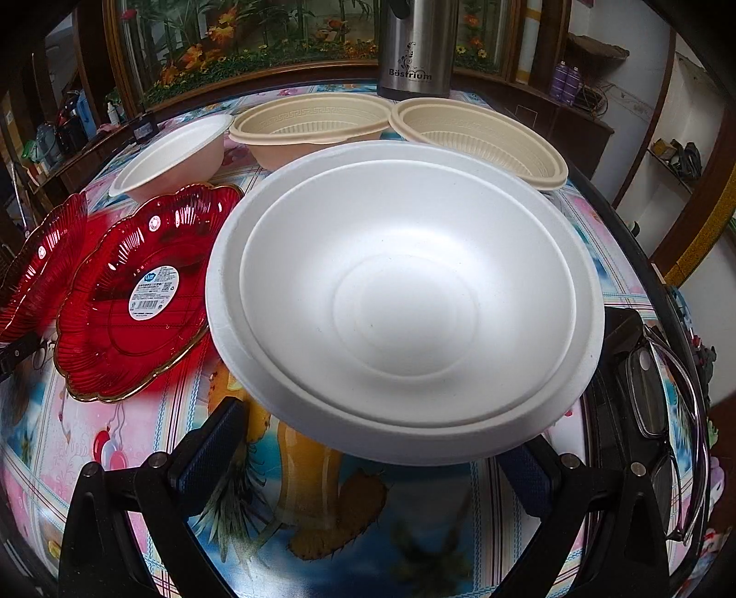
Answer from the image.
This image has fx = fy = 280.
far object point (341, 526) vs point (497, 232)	point (497, 232)
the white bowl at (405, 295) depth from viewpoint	14.4 cm
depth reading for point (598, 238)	18.8 cm
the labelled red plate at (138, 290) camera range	15.4 cm
